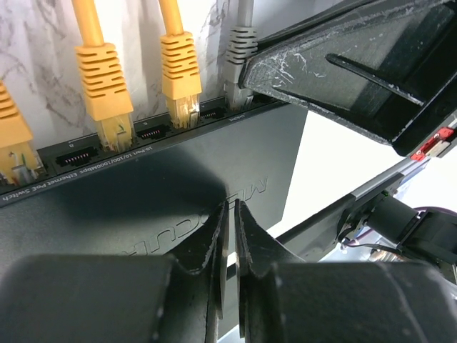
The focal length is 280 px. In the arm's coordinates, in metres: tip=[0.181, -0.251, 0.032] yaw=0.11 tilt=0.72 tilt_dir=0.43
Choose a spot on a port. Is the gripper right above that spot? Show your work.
Port: pixel (76, 158)
Going straight down, the gripper lands at: (225, 204)
Offset right in the picture ≈ -0.057 m
Offset up in the picture ≈ 0.049 m
Picture right, in the arm's axes = (cos(yaw), sin(yaw)) = (cos(0.11), sin(0.11)) = (0.994, 0.110)
Picture up, in the arm's axes = (-sin(yaw), cos(yaw)) = (-0.110, 0.994)
Move = offset right × picture right + offset up × picture up = -0.057 × (0.994, 0.110) + 0.049 × (-0.110, 0.994) = (-0.062, 0.042) m
Goal = tip + move = (0.181, -0.251) + (-0.062, 0.042) = (0.119, -0.209) m
Distance to move = √((-0.062)² + 0.042²) = 0.075 m
Lined up (within 0.02 m)? 0.075 ≥ 0.02, so no
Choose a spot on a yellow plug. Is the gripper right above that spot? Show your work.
Yellow plug: pixel (181, 83)
Going straight down, the gripper lands at: (225, 204)
Offset right in the picture ≈ -0.015 m
Offset up in the picture ≈ 0.068 m
Picture right, in the arm's axes = (cos(yaw), sin(yaw)) = (cos(0.11), sin(0.11)) = (0.994, 0.110)
Picture up, in the arm's axes = (-sin(yaw), cos(yaw)) = (-0.110, 0.994)
Move = offset right × picture right + offset up × picture up = -0.015 × (0.994, 0.110) + 0.068 × (-0.110, 0.994) = (-0.022, 0.066) m
Goal = tip + move = (0.181, -0.251) + (-0.022, 0.066) = (0.159, -0.185) m
Distance to move = √((-0.022)² + 0.066²) = 0.070 m
Lined up (within 0.02 m)? 0.070 ≥ 0.02, so no
